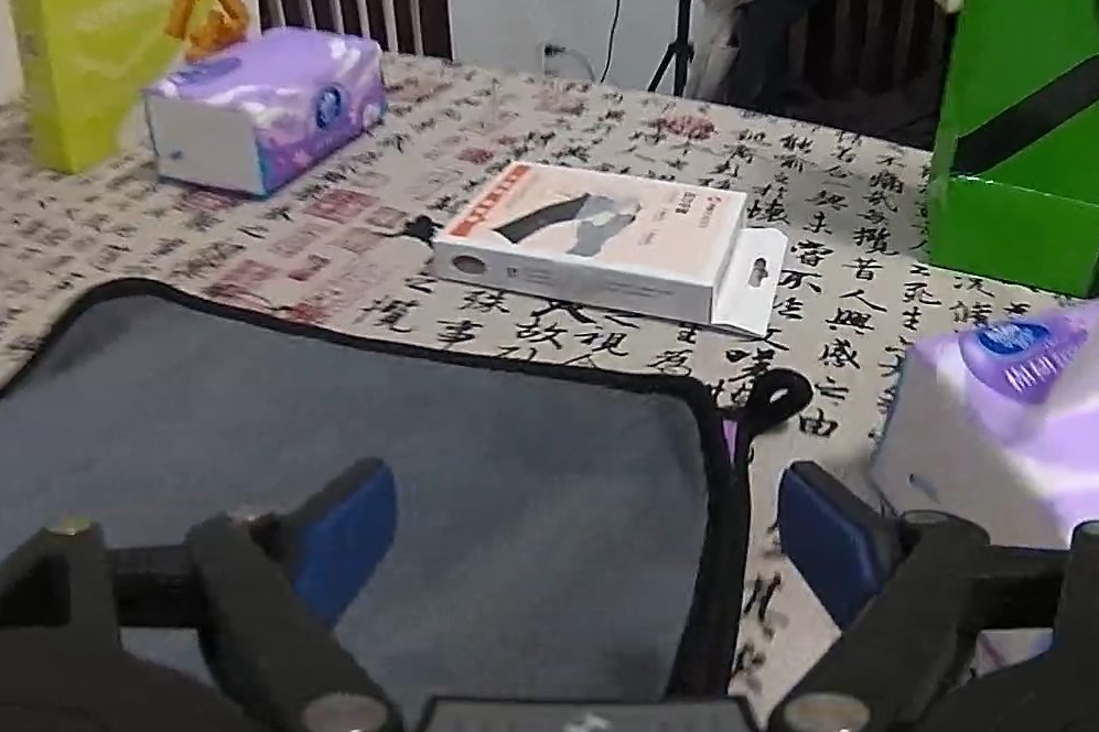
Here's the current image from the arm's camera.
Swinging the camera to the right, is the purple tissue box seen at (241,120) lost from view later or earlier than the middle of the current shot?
earlier
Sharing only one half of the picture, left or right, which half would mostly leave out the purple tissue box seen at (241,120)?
right
